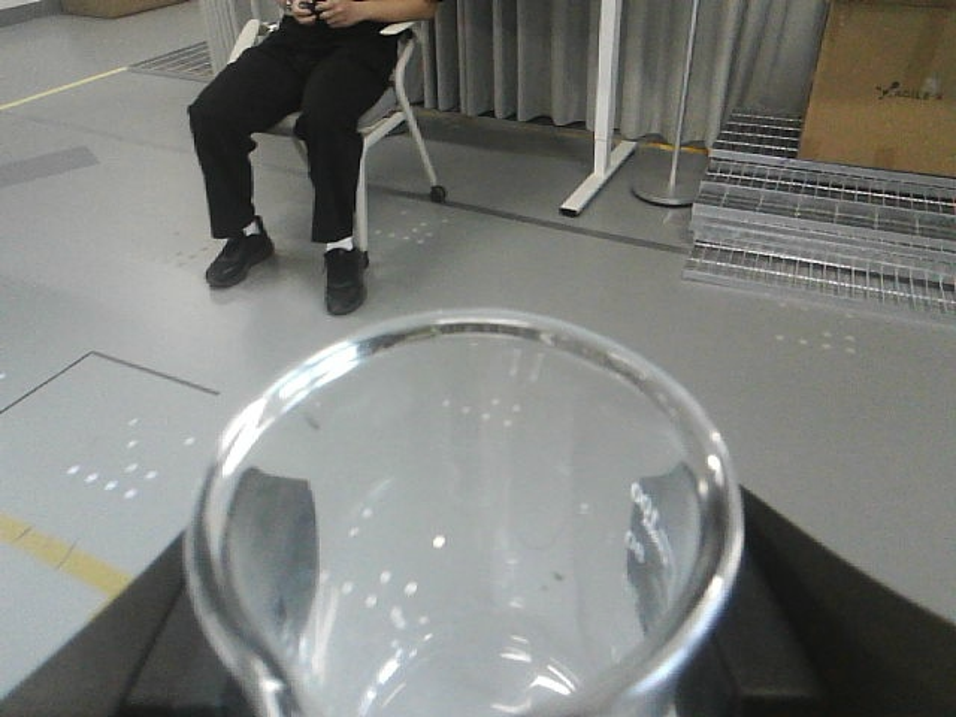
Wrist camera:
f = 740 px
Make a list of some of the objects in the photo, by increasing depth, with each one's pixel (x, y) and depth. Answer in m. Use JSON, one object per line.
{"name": "cardboard box", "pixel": [883, 96], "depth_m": 2.073}
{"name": "metal step platform", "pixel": [765, 218], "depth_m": 2.133}
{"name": "metal pole stand", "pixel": [671, 175], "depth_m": 2.608}
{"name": "white metal stand", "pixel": [608, 157], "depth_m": 2.651}
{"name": "gray curtain", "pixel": [520, 60], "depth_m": 3.036}

